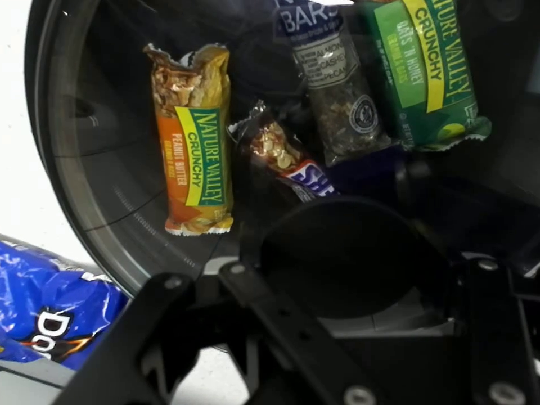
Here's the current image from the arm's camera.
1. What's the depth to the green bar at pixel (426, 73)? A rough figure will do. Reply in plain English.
The estimated depth of the green bar at pixel (426, 73) from the camera is 0.21 m.
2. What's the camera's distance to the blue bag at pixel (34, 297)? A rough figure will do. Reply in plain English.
The z-distance from the camera to the blue bag at pixel (34, 297) is 0.30 m.
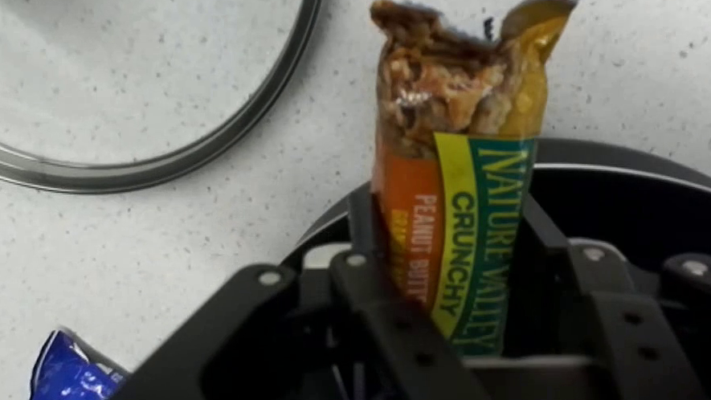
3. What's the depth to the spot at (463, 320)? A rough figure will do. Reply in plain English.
The estimated depth of the spot at (463, 320) from the camera is 0.16 m.
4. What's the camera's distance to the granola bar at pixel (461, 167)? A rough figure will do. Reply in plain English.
The z-distance from the camera to the granola bar at pixel (461, 167) is 0.14 m.
